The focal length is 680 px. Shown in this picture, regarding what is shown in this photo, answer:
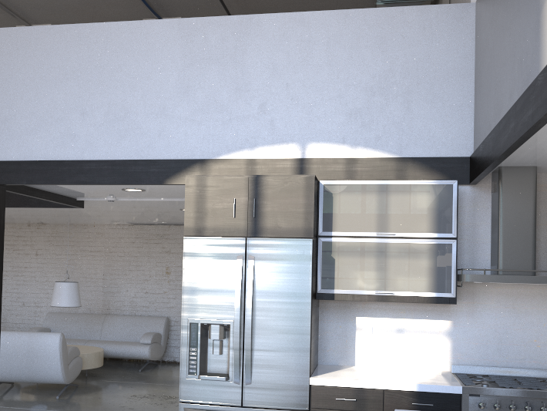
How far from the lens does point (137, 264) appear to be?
1132 cm

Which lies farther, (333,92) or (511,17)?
(333,92)

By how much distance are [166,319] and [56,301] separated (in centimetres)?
216

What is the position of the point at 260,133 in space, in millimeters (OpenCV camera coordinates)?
(-99, -542, 5182)

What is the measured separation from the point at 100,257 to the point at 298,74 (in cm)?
722

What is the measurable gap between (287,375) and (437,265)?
123cm

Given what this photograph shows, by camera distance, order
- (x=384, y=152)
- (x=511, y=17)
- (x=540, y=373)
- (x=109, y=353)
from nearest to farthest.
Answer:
(x=511, y=17) → (x=540, y=373) → (x=384, y=152) → (x=109, y=353)

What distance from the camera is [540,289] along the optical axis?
4807 millimetres

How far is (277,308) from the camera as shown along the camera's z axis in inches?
171

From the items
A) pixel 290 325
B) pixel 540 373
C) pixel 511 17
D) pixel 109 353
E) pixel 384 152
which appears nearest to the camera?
pixel 511 17

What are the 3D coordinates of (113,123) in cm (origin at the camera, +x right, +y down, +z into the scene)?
(-126, -64, 536)

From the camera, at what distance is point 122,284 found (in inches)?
445

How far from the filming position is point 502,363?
15.7 feet

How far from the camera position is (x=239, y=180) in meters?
4.54

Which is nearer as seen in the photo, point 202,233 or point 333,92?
point 202,233

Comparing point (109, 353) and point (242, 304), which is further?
point (109, 353)

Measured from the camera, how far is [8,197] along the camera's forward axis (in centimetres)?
755

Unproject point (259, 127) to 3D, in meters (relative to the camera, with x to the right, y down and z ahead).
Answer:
(-0.11, -0.58, 5.19)

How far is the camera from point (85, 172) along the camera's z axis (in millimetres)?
5323

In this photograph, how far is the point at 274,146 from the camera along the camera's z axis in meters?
5.16

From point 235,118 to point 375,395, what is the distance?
2.28 meters

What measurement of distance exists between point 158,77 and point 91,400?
4207 mm

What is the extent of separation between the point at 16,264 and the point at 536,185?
943cm
